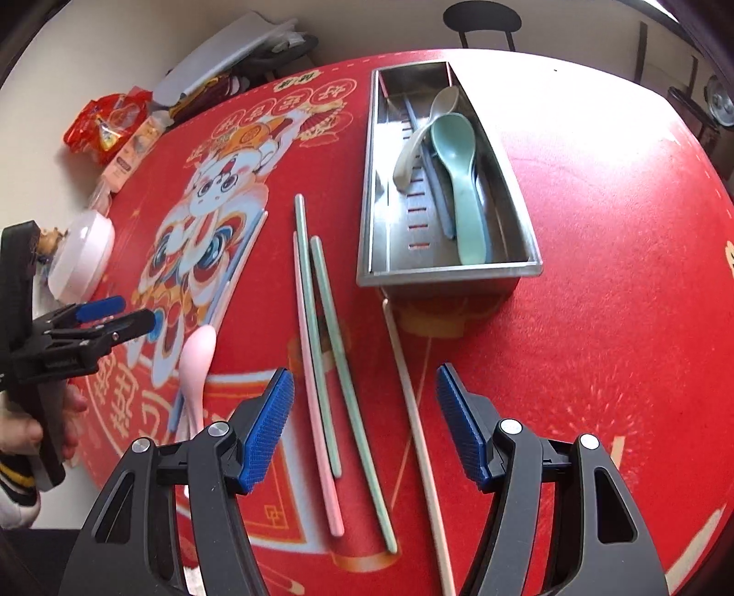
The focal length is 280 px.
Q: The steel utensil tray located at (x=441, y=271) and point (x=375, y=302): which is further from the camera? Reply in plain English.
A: Point (x=375, y=302), I'd say.
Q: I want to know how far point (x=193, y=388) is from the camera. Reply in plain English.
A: The camera is 186 mm from point (x=193, y=388).
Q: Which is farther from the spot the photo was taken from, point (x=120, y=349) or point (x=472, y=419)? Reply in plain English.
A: Point (x=120, y=349) is further.
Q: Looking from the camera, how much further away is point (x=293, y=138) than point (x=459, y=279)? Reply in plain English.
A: By about 164 mm.
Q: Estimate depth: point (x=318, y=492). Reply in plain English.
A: I'd estimate 148 mm.
